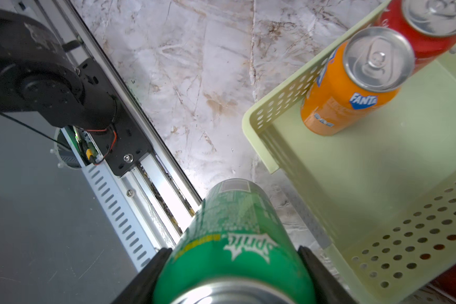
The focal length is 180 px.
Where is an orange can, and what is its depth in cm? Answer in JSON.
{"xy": [367, 68], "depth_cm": 14.4}
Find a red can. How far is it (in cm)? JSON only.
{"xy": [432, 22], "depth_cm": 14.3}
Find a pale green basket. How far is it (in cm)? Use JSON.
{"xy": [391, 182], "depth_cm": 23.6}
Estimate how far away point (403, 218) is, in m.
0.219
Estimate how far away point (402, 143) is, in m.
0.240
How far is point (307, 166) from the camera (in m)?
0.251
